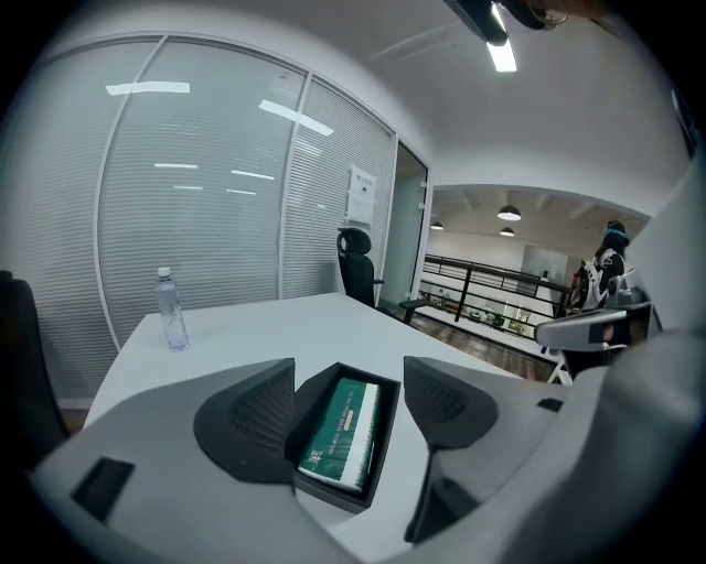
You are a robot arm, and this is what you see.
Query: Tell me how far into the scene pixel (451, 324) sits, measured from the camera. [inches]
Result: Close to 87.3 in.
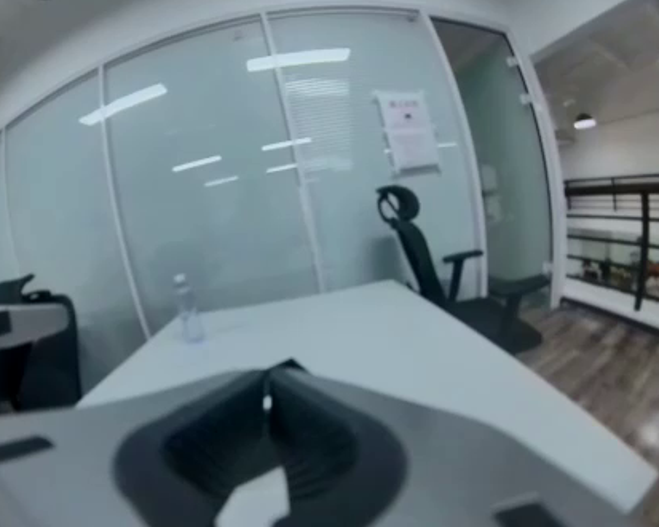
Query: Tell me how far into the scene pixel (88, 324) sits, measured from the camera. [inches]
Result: Close to 41.6 in.
